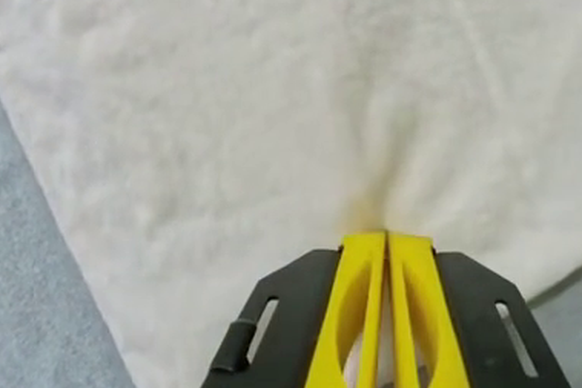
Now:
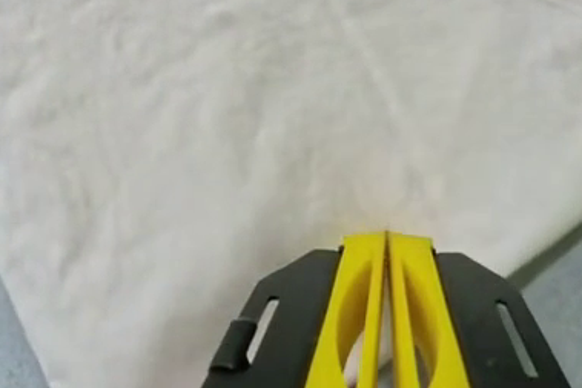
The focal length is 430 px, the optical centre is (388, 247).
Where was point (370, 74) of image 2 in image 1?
[478, 55]
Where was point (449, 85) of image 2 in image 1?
[547, 75]
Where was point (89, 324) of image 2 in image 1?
[179, 289]
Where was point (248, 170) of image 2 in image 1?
[359, 139]
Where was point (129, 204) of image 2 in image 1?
[230, 164]
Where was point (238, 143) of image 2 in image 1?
[350, 110]
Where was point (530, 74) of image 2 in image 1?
out of view
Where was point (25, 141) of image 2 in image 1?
[100, 88]
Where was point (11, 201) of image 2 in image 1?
[79, 153]
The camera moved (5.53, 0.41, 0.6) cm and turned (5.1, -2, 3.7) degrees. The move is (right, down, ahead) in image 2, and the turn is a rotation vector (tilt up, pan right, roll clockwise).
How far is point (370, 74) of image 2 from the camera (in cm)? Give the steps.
Same point in image 1: (478, 55)
Lens distortion: too large to triangulate
Depth by eye ≈ 20.2 cm
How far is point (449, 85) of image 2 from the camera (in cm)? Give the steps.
Same point in image 1: (547, 75)
Lens distortion: too large to triangulate
Depth by eye ≈ 20.7 cm
